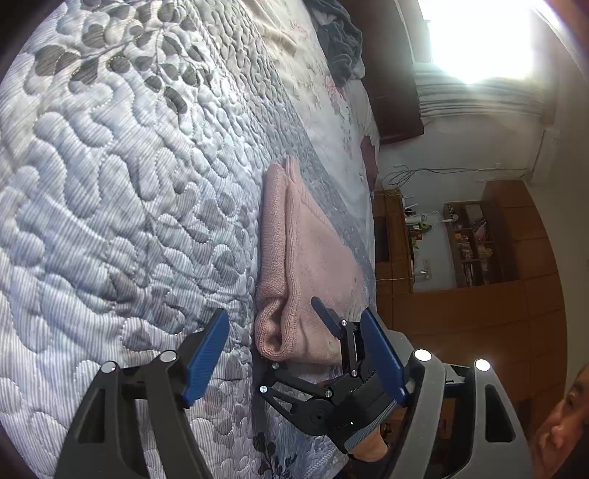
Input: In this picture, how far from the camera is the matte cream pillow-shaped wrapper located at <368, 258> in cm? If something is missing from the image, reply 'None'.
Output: None
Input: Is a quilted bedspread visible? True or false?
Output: true
